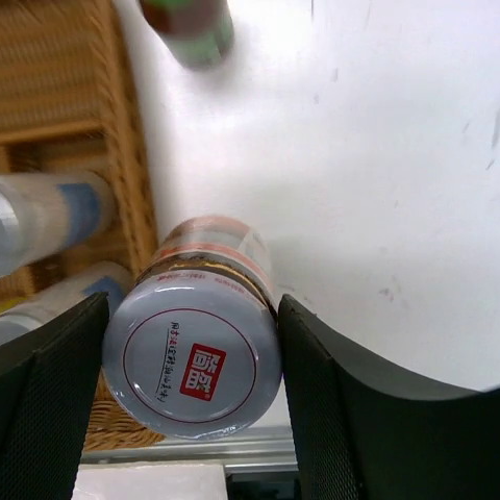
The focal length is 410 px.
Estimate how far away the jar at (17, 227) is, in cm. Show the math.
Actual size ≈ 5.1 cm
Endpoints: (6, 175), (25, 263)
Apparent size = √((25 − 6)² + (263 − 175)²) = 90 px
Distance = focal length × actual size ÷ apparent size = 410 × 5.1 ÷ 90 = 23.2 cm
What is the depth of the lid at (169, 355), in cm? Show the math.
Actual size ≈ 5.6 cm
Endpoints: (103, 355), (278, 355)
Apparent size = 278 − 103 = 175 px
Distance = focal length × actual size ÷ apparent size = 410 × 5.6 ÷ 175 = 13.1 cm
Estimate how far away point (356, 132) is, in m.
0.333
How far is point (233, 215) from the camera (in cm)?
36.0
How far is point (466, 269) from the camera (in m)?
0.348
